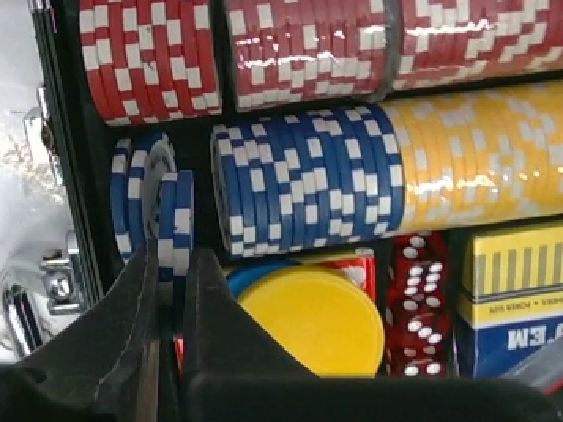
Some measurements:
Of pixel (x=470, y=203) and pixel (x=136, y=303), which lies nearer to the camera?
A. pixel (x=136, y=303)
B. pixel (x=470, y=203)

A

What's farther from the viewpoint: pixel (x=49, y=235) or pixel (x=183, y=120)?
A. pixel (x=183, y=120)
B. pixel (x=49, y=235)

B

For this image, determine the depth of pixel (x=347, y=118).
A. 27cm
B. 17cm
C. 11cm
D. 42cm

B

Estimate how far from the lens pixel (x=518, y=147) is.
A. 17cm
B. 9cm

A

What is the depth value of pixel (x=352, y=104)?
A. 55cm
B. 97cm
C. 31cm
D. 18cm

D

Any idea how far pixel (x=136, y=303) is from pixel (x=518, y=147)?
A. 16cm
B. 12cm
C. 32cm
D. 23cm

B

